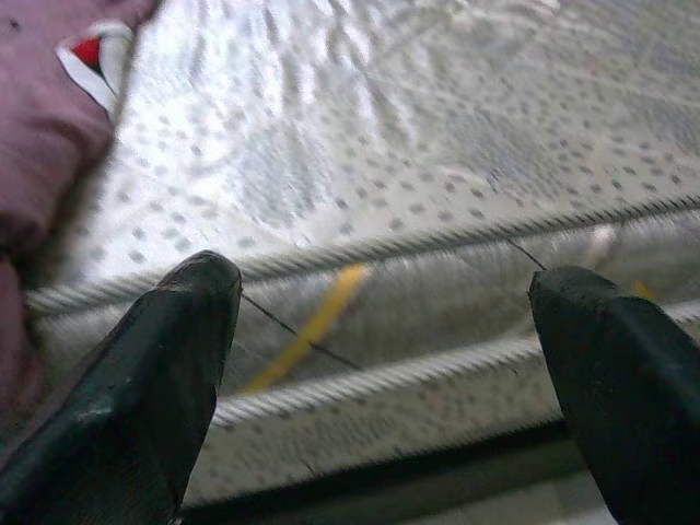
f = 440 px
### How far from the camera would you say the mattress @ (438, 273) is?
about 9.1 in

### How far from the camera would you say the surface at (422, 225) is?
about 9.6 in

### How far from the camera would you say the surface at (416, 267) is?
about 9.0 in

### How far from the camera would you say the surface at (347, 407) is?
about 10.3 in

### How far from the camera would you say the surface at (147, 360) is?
about 2.4 in

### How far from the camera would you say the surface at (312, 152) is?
about 11.6 in

